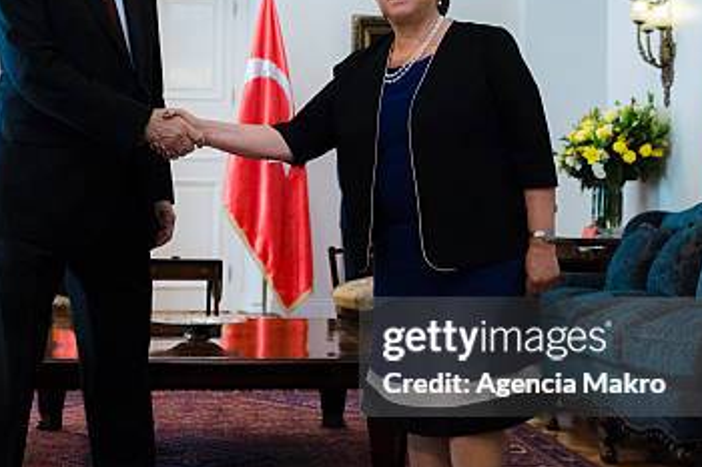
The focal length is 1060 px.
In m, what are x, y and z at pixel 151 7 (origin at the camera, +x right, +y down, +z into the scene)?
(-0.41, -0.47, 2.17)

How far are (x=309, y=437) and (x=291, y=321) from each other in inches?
21.1

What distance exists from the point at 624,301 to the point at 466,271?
76.2 inches

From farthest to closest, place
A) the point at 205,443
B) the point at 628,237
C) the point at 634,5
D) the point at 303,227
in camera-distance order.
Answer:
the point at 303,227, the point at 634,5, the point at 628,237, the point at 205,443

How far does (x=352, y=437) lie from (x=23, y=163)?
6.68 ft

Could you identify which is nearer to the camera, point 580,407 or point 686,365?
point 686,365

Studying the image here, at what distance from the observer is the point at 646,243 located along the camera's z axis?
14.5ft

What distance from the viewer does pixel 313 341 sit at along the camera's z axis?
3.38 m

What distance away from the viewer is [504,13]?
25.4 ft

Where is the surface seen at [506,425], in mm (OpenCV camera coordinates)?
(273, 340, 1918)

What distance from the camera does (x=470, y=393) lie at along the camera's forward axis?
194cm

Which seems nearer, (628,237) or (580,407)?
(580,407)

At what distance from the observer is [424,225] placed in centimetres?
192

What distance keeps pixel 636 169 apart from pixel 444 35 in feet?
12.4

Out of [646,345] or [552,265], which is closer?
[552,265]

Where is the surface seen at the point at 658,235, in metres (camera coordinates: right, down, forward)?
(1.23, 0.01, 4.41)

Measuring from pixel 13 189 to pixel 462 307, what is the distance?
33.7 inches

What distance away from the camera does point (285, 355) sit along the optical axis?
9.82ft

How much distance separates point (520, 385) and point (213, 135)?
782mm

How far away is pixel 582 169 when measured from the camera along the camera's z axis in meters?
5.65

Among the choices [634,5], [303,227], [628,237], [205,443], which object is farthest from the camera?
[303,227]

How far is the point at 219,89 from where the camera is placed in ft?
26.7

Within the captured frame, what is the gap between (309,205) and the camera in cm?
735
